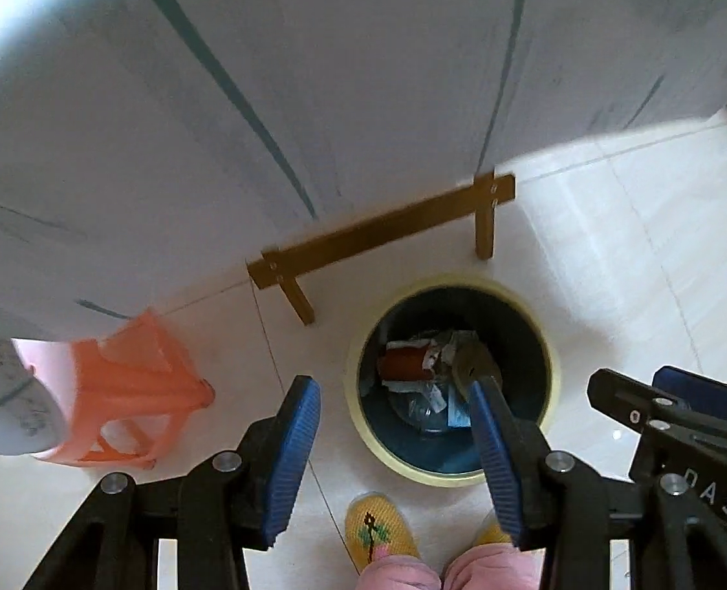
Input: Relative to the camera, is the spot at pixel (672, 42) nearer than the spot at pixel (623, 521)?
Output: nope
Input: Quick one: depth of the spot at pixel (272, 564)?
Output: 0.622 m
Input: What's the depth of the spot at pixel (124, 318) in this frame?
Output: 0.183 m
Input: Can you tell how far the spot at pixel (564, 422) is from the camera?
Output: 0.621 m
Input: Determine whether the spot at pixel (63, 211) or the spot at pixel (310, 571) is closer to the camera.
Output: the spot at pixel (63, 211)
